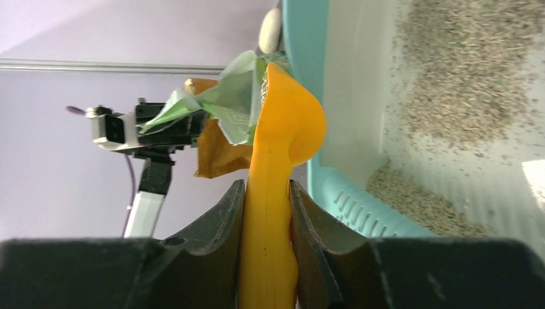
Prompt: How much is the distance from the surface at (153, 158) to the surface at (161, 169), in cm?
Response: Roughly 2.6 cm in a straight line.

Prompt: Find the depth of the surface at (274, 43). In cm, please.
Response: Approximately 77.5 cm.

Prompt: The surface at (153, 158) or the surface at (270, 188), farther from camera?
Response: My answer is the surface at (153, 158).

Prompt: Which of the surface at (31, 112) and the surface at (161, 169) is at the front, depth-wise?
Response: The surface at (161, 169).

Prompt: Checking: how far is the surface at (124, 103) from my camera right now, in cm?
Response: It's roughly 105.7 cm from the lens.

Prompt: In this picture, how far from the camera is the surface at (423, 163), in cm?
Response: The camera is 32.9 cm from the surface at (423, 163).

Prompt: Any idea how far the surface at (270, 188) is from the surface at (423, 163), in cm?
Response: That's roughly 27.1 cm.

